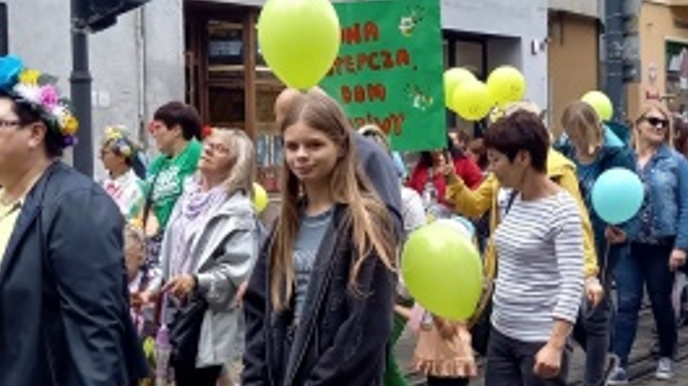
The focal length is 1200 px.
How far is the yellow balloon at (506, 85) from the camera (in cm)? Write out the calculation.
Edges: (486, 85), (526, 85)
Actual size ≈ 27.1 cm
Size in the image = 526 − 486 = 40 px
Distance from the camera = focal length × actual size ÷ size in the image = 1200 × 27.1 ÷ 40 = 813.0 cm
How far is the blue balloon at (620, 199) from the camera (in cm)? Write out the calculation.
Edges: (617, 167), (617, 225)
Actual size ≈ 31.6 cm
Size in the image = 225 − 167 = 58 px
Distance from the camera = focal length × actual size ÷ size in the image = 1200 × 31.6 ÷ 58 = 653.8 cm
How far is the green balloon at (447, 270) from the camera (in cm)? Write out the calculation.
Edges: (447, 219), (448, 321)
Actual size ≈ 34.8 cm
Size in the image = √((448 − 447)² + (321 − 219)²) = 102 px
Distance from the camera = focal length × actual size ÷ size in the image = 1200 × 34.8 ÷ 102 = 409.4 cm
